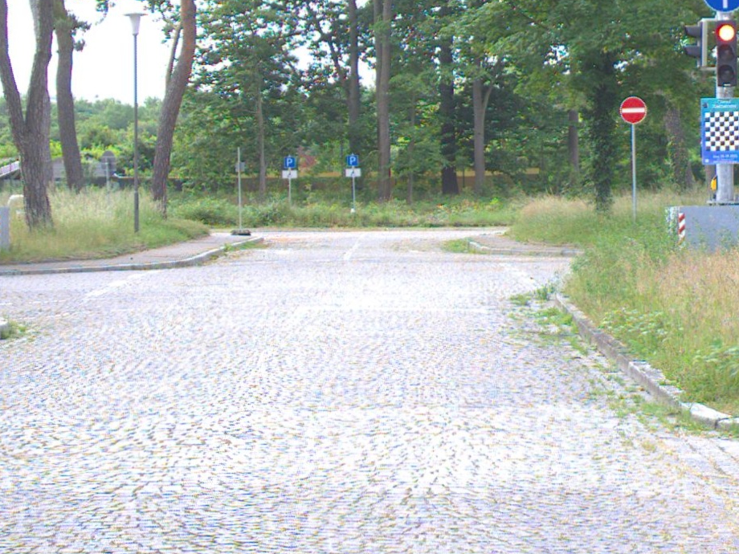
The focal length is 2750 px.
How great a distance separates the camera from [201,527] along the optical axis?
1191cm

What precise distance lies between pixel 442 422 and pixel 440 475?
9.82 ft

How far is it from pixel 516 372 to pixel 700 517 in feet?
31.6

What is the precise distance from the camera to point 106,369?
2277cm

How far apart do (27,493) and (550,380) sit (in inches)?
339

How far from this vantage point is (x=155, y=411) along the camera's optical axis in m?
17.9

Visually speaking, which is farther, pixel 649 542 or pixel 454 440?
pixel 454 440

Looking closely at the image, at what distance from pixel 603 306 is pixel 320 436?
599 inches

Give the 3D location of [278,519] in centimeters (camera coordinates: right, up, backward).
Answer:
(-40, -106, -1220)

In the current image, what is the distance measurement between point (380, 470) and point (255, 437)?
2141 mm

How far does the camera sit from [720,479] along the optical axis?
14.2 meters

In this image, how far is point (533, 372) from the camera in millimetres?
22179

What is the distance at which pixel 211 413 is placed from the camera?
17.9 metres

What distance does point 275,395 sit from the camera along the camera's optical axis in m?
19.2

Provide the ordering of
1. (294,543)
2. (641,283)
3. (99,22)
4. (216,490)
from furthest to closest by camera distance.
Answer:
(99,22) → (641,283) → (216,490) → (294,543)

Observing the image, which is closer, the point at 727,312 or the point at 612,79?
the point at 727,312

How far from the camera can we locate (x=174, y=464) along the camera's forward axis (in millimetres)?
14655

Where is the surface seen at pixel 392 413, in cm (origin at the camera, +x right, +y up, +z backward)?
(15, -88, -1787)

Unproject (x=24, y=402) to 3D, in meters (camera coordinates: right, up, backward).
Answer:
(-2.39, -0.87, -19.17)

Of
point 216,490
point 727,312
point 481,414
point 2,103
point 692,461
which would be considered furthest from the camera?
point 2,103

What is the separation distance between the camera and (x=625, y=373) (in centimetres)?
2292

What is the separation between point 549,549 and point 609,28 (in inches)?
2068

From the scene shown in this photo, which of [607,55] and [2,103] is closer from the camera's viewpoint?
[2,103]
